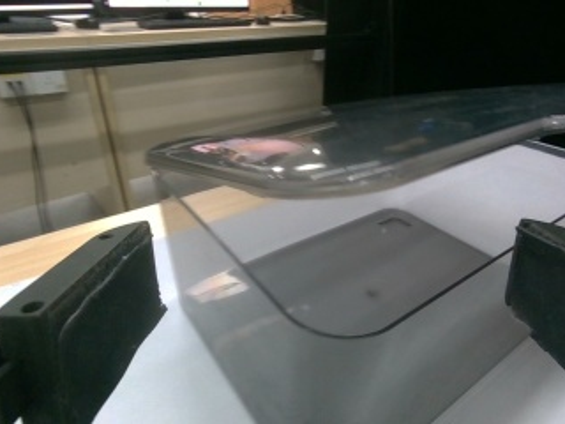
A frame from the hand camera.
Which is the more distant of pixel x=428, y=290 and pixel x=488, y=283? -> pixel x=428, y=290
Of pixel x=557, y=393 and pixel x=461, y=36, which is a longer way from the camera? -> pixel x=461, y=36
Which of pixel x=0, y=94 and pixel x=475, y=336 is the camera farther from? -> pixel x=0, y=94
